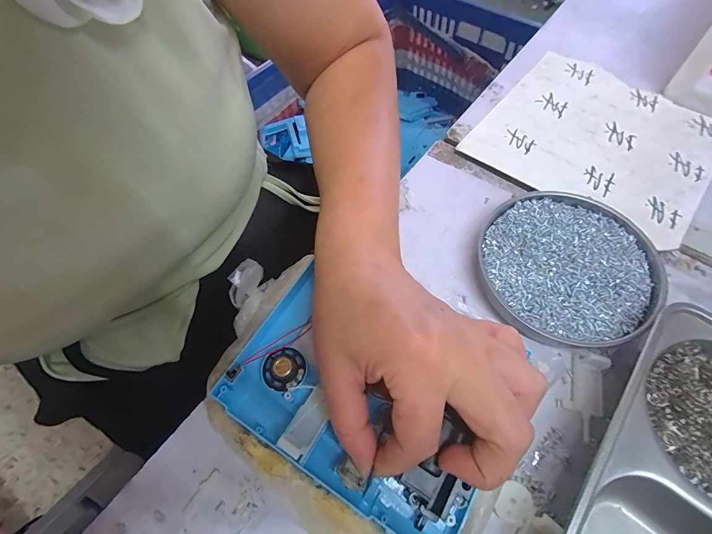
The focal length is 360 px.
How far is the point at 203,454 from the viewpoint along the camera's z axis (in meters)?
0.245

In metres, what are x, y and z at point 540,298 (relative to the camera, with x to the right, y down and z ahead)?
(0.143, 0.025, 0.276)

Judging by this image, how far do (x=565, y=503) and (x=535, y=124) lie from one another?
0.348 m

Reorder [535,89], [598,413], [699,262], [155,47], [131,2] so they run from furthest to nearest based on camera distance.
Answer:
[535,89] → [699,262] → [598,413] → [155,47] → [131,2]

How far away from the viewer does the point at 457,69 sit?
114.6 cm

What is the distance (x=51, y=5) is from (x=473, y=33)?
1167 mm

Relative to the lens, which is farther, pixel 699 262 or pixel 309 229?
pixel 309 229

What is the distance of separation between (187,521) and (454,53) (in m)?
1.273

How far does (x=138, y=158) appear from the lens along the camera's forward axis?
0.188 metres

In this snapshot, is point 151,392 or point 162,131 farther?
point 151,392

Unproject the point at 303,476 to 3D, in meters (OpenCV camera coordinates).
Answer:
(-0.030, 0.120, 0.203)

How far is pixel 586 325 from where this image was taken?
0.853 feet

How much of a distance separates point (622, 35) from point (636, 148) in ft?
0.760

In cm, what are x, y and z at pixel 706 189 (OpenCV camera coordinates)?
(32.7, -7.2, 33.2)

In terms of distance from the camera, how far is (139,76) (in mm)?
172

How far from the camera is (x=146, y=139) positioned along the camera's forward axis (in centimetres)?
18.6

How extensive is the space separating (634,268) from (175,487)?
0.372 meters

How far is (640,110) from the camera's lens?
39.2 cm

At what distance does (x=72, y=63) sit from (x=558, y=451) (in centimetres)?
34.7

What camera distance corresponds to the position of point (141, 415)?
41.0 cm

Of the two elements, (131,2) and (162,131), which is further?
(162,131)

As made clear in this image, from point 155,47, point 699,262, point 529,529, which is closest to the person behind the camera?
point 155,47

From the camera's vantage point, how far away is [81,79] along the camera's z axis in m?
0.161
